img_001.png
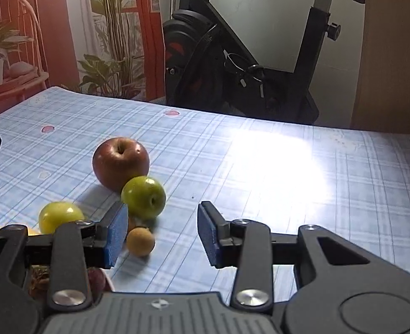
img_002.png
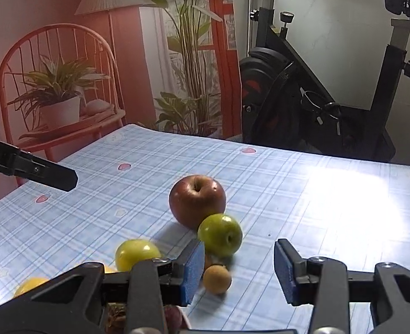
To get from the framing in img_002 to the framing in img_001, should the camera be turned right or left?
Right.

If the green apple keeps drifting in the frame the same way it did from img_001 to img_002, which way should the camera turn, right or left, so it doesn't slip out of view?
Right.

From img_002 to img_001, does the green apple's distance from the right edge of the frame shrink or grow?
Grow.

